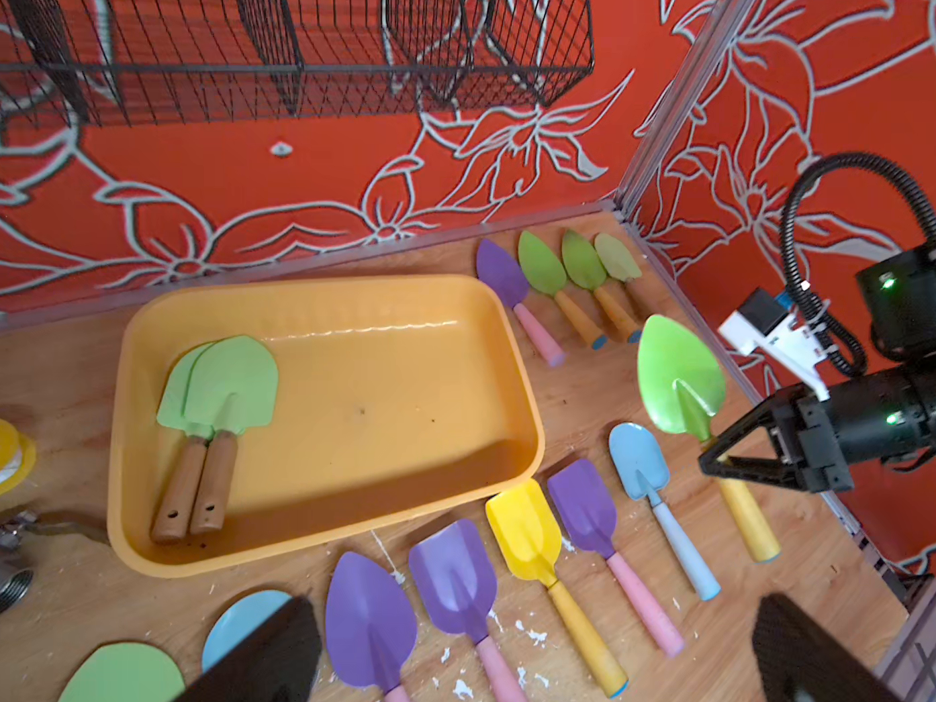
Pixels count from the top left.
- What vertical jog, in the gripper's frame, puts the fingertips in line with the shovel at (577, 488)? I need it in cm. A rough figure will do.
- 26 cm down.
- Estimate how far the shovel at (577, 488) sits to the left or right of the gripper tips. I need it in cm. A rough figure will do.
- 5 cm right.
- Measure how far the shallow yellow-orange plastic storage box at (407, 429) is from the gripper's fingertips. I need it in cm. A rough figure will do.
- Roughly 43 cm.
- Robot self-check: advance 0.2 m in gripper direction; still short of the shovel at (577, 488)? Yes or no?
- Yes.
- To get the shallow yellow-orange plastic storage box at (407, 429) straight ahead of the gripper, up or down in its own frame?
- Down.
